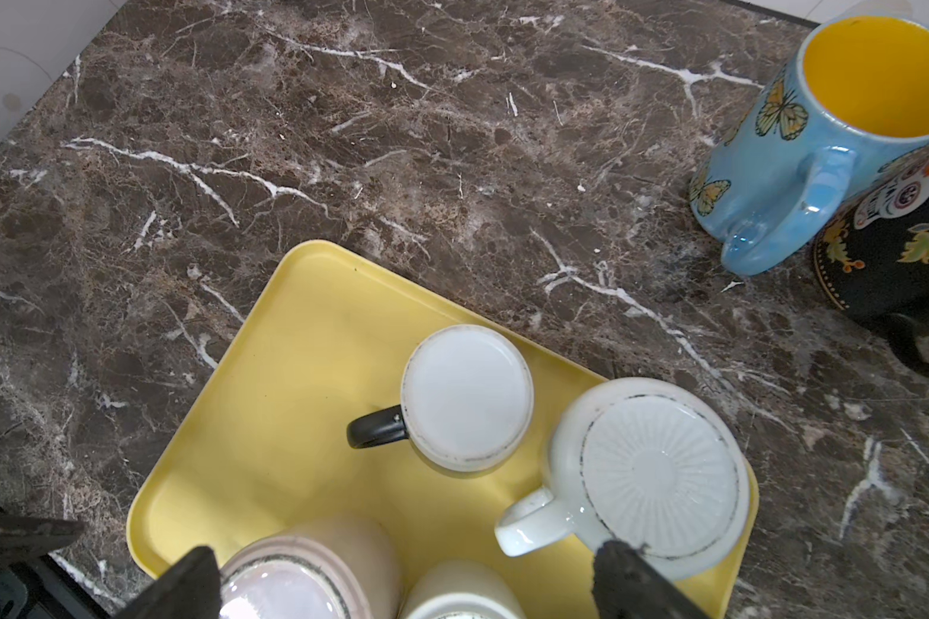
Query: Teleop question: on the wrist feed, do I drive up or down to aim at the mug near (873,91)?
[A] down [B] up
Result: B
Query: You're trying to reach the black handle near (379,426). Move left or right?
[A] left [B] right
Result: A
Query: How far should you strafe to line up with the mug near (873,91)?
[A] left 30.2 centimetres [B] right 30.2 centimetres
Result: B
Query: How far does the TCP still need to travel forward to reach the level of the mug near (873,91)?
[A] 103.4 centimetres [B] 10.8 centimetres [C] 23.0 centimetres [D] 48.7 centimetres
Result: C
